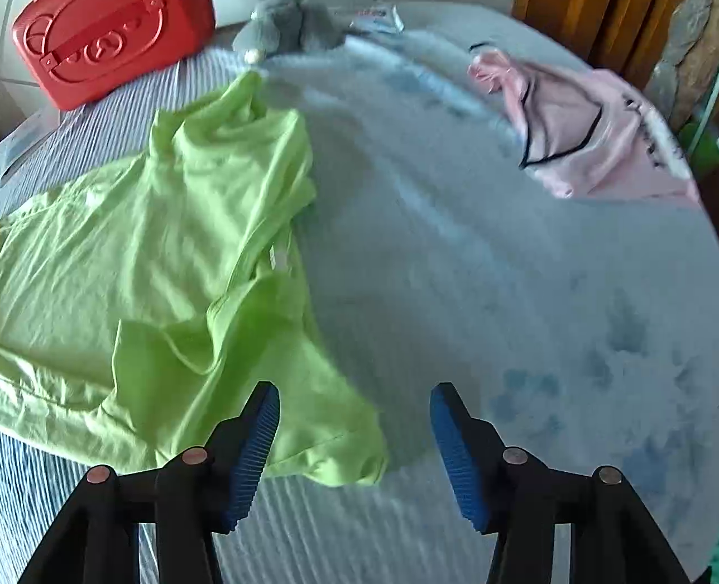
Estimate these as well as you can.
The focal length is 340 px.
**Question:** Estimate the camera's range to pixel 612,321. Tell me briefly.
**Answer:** 20.8 centimeters from the camera.

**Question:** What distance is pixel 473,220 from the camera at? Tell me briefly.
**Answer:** Pixel 473,220 sits about 24.4 centimeters away.

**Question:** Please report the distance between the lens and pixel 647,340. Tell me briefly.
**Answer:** About 20.0 centimeters from the camera.

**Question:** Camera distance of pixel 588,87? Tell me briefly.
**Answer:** Depth: 28.6 centimeters.

